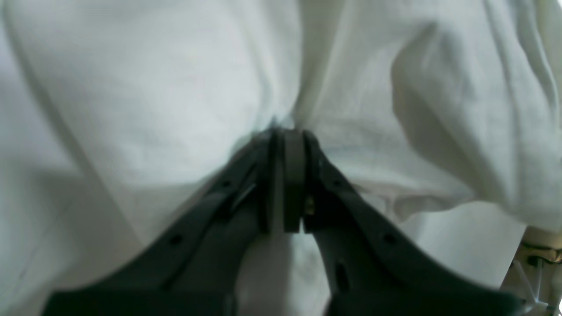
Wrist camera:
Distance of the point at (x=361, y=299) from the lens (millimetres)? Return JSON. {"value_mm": 44}
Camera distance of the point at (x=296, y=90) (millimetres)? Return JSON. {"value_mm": 123}
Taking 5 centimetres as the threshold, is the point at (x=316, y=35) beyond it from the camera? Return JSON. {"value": true}
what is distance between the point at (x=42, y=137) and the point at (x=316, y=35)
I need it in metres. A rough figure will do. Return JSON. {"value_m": 0.12}
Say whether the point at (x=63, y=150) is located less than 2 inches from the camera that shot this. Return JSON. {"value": false}
